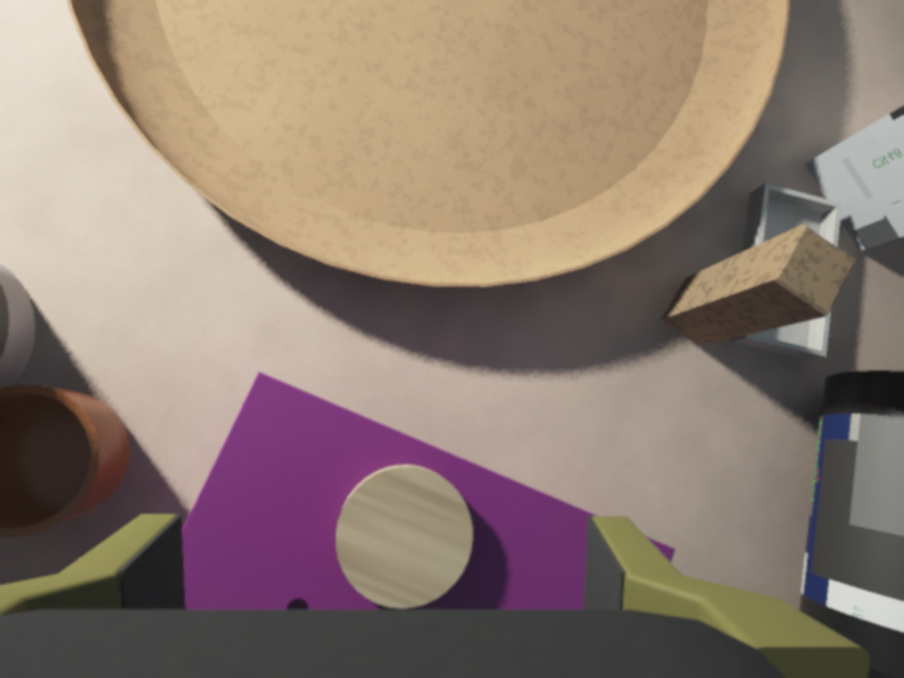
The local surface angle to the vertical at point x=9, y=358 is 0°.
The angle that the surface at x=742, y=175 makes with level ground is 0°.
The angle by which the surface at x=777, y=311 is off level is 90°.
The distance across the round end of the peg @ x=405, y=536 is 36mm.
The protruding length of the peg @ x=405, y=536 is 7mm.
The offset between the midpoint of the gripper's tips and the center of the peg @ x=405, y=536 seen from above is 6mm.
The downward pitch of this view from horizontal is 79°.
